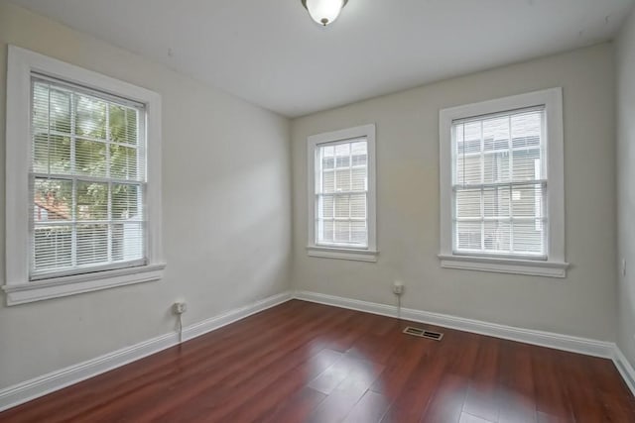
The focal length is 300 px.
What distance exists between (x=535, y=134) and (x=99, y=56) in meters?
3.97

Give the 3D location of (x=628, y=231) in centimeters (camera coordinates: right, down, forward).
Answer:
(235, 15, 230)

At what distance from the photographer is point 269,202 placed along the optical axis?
13.9ft

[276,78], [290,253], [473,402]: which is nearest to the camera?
[473,402]

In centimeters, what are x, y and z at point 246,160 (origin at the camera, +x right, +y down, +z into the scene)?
(-91, -65, 389)

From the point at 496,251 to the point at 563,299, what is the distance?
2.20ft

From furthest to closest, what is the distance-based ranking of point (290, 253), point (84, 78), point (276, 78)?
1. point (290, 253)
2. point (276, 78)
3. point (84, 78)

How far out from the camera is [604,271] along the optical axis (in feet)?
8.71

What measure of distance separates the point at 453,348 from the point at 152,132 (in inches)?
138

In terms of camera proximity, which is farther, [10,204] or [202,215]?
[202,215]

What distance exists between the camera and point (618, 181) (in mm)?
2521

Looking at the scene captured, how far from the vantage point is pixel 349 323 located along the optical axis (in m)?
3.54

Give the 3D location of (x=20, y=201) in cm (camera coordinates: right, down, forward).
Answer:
(-207, -7, 212)

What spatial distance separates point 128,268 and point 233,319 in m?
1.40

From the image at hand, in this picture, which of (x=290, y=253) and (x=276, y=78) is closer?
(x=276, y=78)

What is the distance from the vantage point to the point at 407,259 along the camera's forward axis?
3.64 meters

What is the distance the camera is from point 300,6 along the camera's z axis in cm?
215

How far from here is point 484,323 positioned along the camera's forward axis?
3.15m

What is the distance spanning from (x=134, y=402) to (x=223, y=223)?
190cm

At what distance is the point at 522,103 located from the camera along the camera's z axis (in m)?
2.93

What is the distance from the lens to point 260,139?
4.10 m

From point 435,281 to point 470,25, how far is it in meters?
2.50

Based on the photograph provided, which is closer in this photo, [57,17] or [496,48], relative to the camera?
[57,17]
